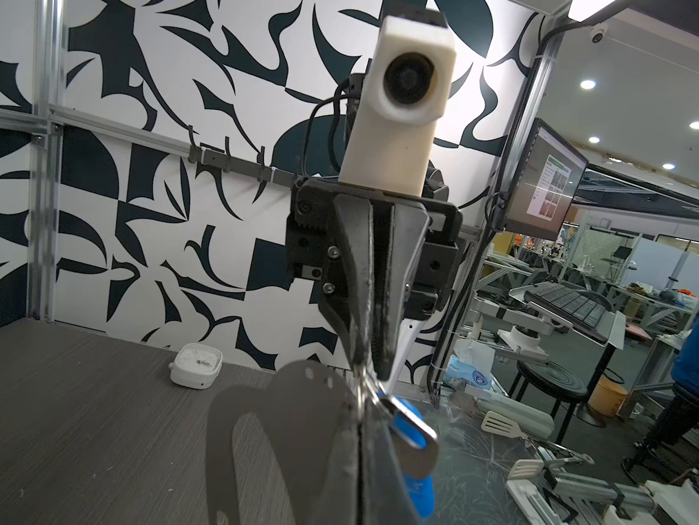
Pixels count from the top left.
Input: Is the breadth of the white square clock smaller than 50 mm? (yes/no)
Output: No
